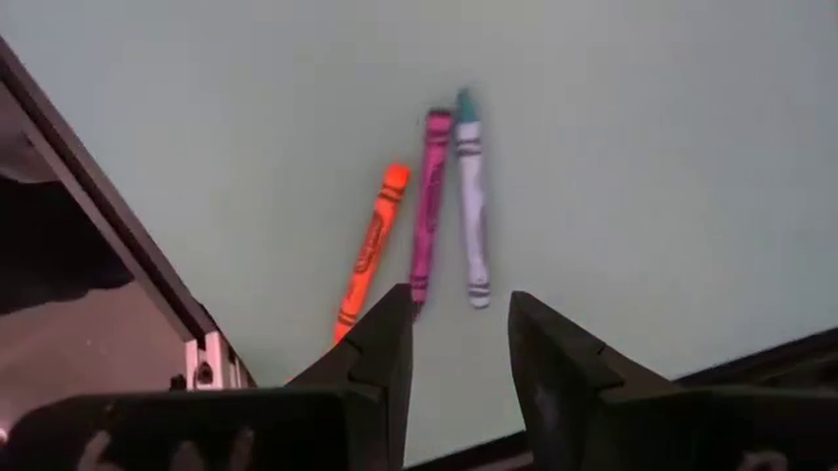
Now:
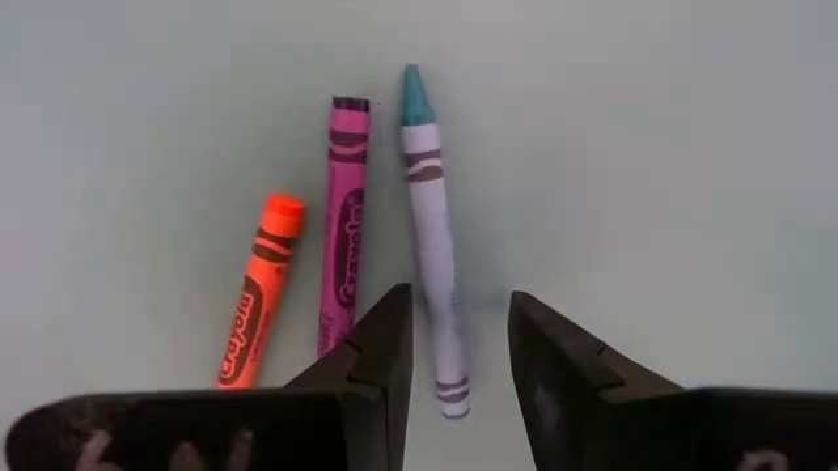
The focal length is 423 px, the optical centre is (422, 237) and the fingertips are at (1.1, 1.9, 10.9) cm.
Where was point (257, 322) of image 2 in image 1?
[379, 237]
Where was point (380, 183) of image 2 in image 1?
[451, 158]
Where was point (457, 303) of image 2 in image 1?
[483, 232]
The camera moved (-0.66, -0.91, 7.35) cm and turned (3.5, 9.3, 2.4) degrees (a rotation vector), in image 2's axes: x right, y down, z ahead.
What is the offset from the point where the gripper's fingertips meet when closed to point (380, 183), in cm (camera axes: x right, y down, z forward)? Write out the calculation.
Match in image 1: (451, 158)
Lens distortion: small
With the camera's turn undone = (451, 158) rotated by (-3.5, -9.3, -2.4) degrees = (379, 185)
Parallax in y = 185 - 183 = 2 px, too small to triangulate
Depth by eye ≈ 10.0 cm
Right of the camera = (x - centre x) × depth / focal length = (380 - 422) × 10.0 / 423 = -1.0 cm
Down from the camera = (y - centre y) × depth / focal length = (183 - 237) × 10.0 / 423 = -1.3 cm
Offset = (right, down, depth) - fingertips = (-1.0, -1.3, 10.0) - (1.1, 1.9, 10.9) = (-2.1, -3.2, -0.9) cm
Is that point where the fingertips would close? no
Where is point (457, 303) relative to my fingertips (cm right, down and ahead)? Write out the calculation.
Match in image 1: (483, 232)
Lens distortion: small
With the camera's turn undone = (483, 232) rotated by (-3.5, -9.3, -2.4) degrees = (414, 257)
Parallax in y = 257 - 303 = -46 px
Pixels from centre = 257 - 237 = 20 px
Depth = (focal length × move down - pixels from centre × move ahead) / parallax = (423 × (-0.91) - 20 × 7.35) / (-46) = (-384.93 - 147) / (-46) = -531.93 / (-46) = 11.6 cm
Right of the camera = (x - centre x) × depth / focal length = (457 - 422) × 11.6 / 423 = 1.0 cm
Down from the camera = (y - centre y) × depth / focal length = (303 - 237) × 11.6 / 423 = 1.8 cm
Offset = (right, down, depth) - fingertips = (1.0, 1.8, 11.6) - (1.1, 1.9, 10.9) = (-0.1, -0.1, 0.7) cm
Is that point where the fingertips would close? maybe
